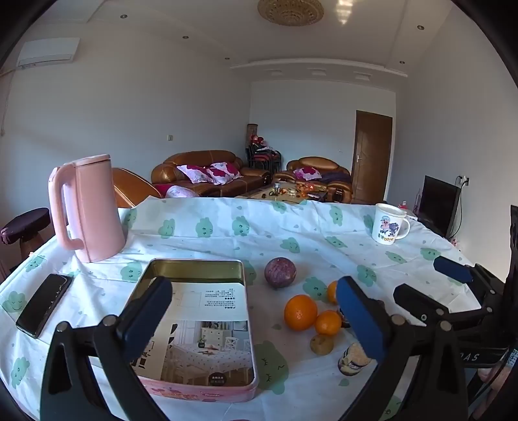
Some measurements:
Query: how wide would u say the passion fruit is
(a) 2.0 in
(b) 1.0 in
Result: (a)
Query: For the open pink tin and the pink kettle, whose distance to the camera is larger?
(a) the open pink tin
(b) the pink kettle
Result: (b)
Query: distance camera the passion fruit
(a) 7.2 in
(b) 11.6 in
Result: (b)
